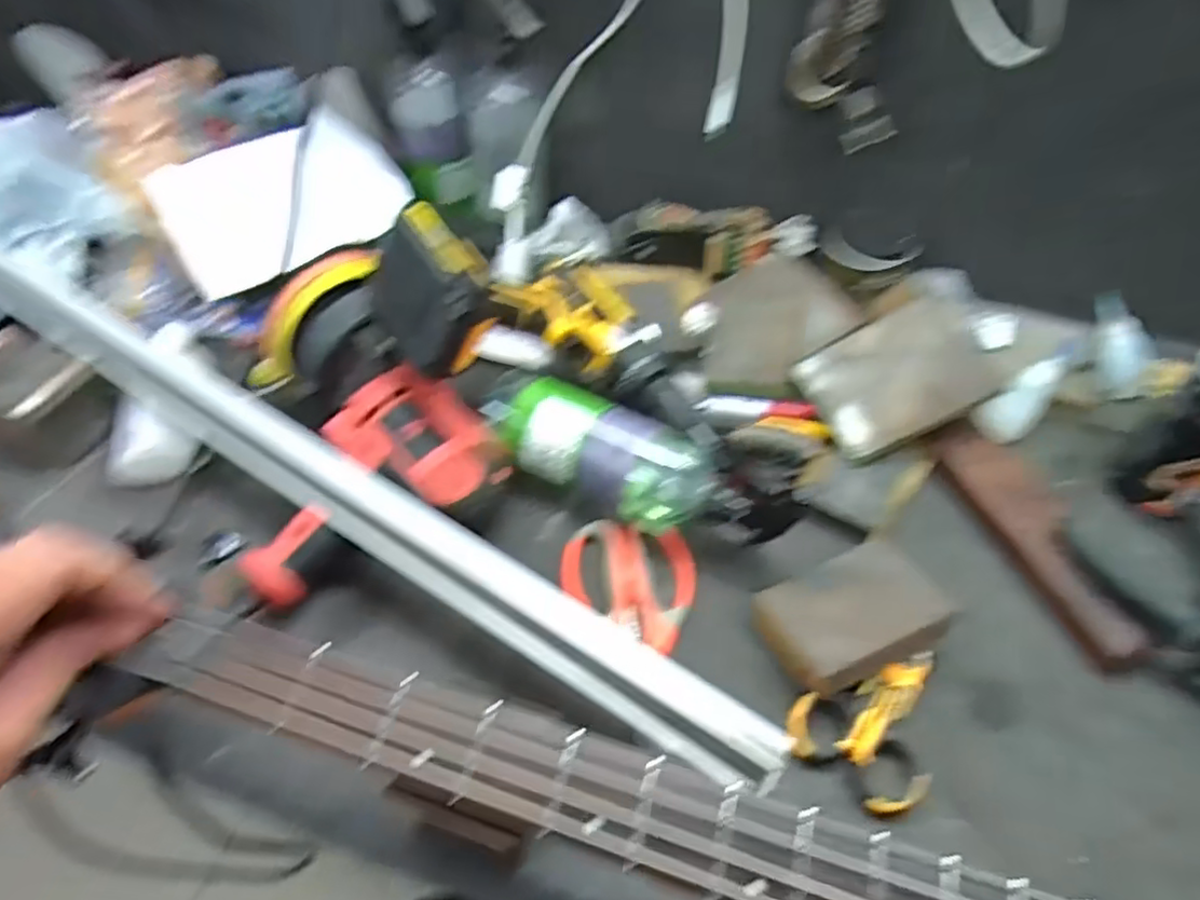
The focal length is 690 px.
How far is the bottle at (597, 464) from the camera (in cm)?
50.5
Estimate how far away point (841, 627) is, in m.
0.421
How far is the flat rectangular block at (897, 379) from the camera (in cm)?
52.7
